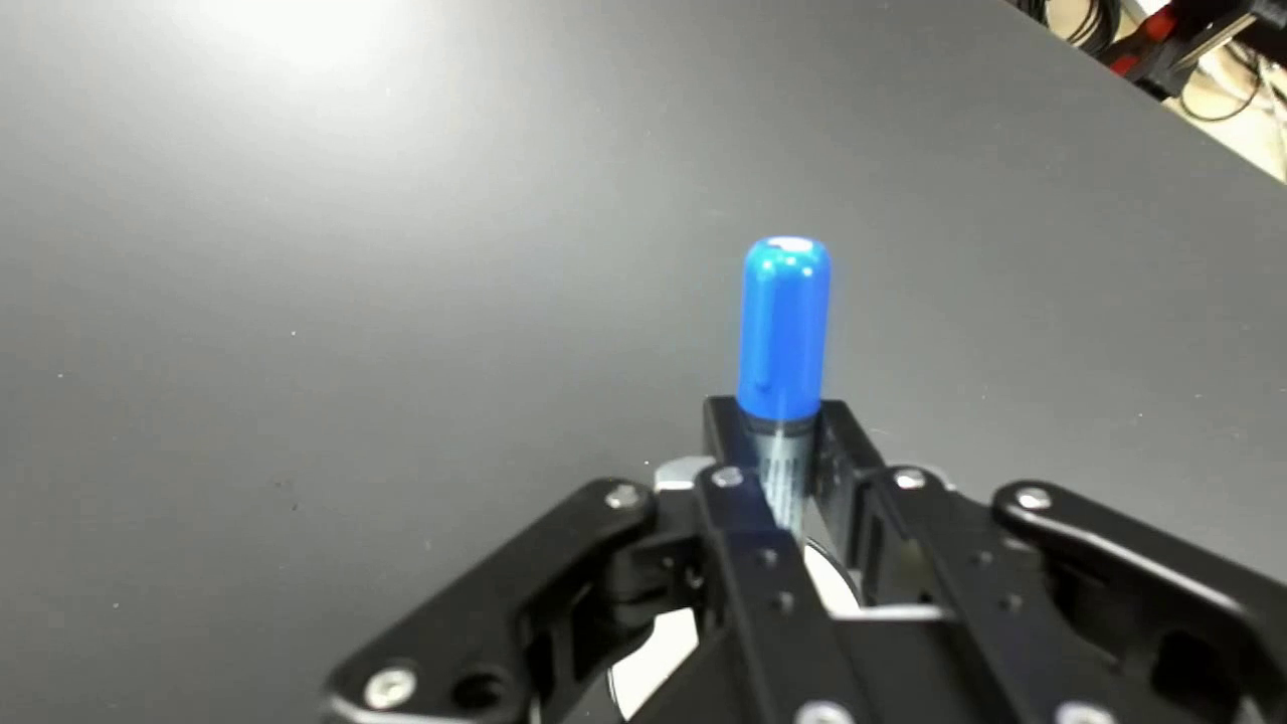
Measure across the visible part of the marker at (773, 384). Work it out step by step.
Physical size: about 1.8 cm
Edges: (738, 382), (820, 387)
Size in pixels = sqrt((820 - 738)^2 + (387 - 382)^2) = 82 px
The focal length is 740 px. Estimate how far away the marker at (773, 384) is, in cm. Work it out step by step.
Depth = focal length * physical size / size in pixels = 740 * 1.8 / 82 = 16.2 cm
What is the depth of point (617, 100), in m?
0.378
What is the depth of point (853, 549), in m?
0.140
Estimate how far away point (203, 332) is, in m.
0.356
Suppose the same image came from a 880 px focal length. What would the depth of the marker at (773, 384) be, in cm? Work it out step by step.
Depth = focal length * physical size / size in pixels = 880 * 1.8 / 82 = 19.3 cm
